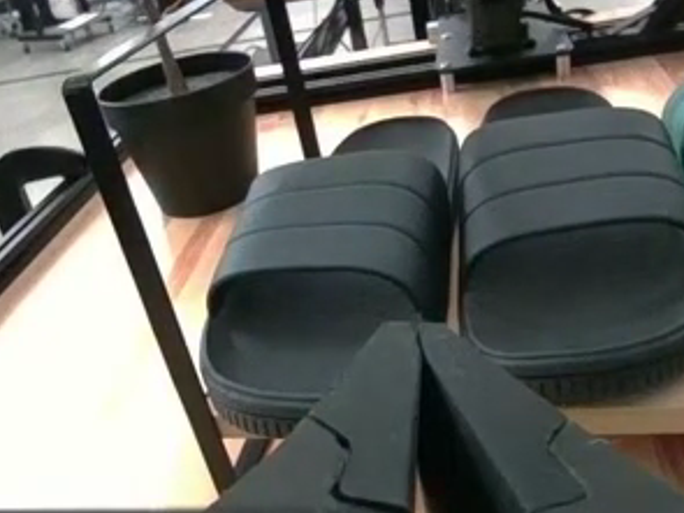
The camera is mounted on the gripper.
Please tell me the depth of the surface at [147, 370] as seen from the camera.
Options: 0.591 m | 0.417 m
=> 0.417 m
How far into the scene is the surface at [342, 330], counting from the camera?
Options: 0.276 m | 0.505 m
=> 0.276 m
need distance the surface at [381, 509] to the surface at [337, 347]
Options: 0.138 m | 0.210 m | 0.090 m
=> 0.210 m
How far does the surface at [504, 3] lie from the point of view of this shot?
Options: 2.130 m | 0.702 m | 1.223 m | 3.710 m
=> 0.702 m
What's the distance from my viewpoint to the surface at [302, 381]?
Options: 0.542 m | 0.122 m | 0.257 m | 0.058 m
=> 0.257 m
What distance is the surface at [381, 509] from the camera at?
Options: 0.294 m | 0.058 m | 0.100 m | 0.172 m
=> 0.058 m
